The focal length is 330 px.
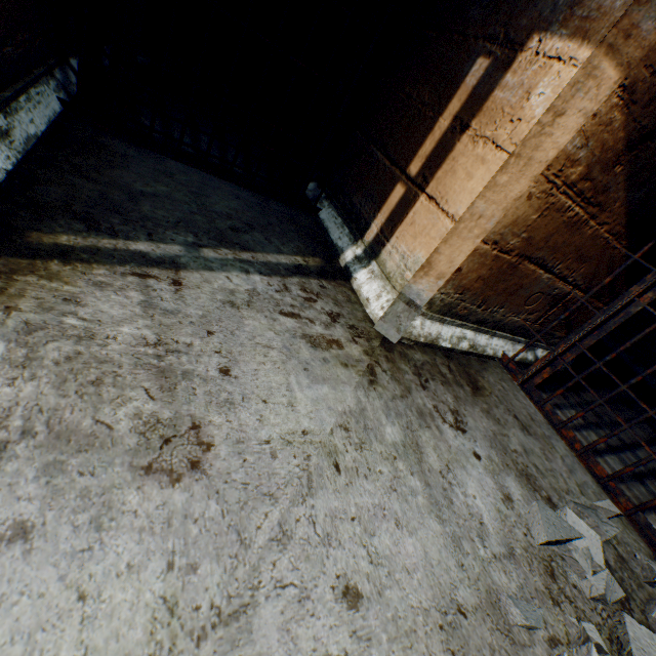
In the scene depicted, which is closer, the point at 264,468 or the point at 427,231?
the point at 264,468

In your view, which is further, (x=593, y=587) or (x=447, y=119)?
(x=447, y=119)

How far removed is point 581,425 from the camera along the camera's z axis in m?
2.18

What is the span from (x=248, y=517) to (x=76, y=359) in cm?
58

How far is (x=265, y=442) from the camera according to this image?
36.3 inches

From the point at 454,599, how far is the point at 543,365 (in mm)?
1526

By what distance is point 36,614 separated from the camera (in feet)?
1.67

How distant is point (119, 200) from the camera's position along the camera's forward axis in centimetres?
139

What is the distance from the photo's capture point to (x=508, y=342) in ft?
7.39

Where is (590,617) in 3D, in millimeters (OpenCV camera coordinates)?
(845, 931, 1055)

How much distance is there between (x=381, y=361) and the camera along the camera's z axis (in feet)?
4.99

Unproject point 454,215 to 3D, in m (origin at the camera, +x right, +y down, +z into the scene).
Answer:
(0.60, -0.53, 1.54)

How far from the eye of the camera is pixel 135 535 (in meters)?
0.64

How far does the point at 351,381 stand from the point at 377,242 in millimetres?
1009

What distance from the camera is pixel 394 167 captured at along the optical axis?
1951 mm

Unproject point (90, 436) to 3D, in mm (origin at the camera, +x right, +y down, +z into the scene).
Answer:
(-519, 237, 718)

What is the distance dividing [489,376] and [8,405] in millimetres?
2115

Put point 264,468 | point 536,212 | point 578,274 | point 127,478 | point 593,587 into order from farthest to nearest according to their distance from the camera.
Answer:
point 578,274, point 536,212, point 593,587, point 264,468, point 127,478

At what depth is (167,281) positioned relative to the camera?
46.7 inches

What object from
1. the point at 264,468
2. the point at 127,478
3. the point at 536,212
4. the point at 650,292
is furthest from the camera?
the point at 650,292

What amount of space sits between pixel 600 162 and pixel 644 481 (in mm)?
1960

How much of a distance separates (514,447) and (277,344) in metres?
1.23
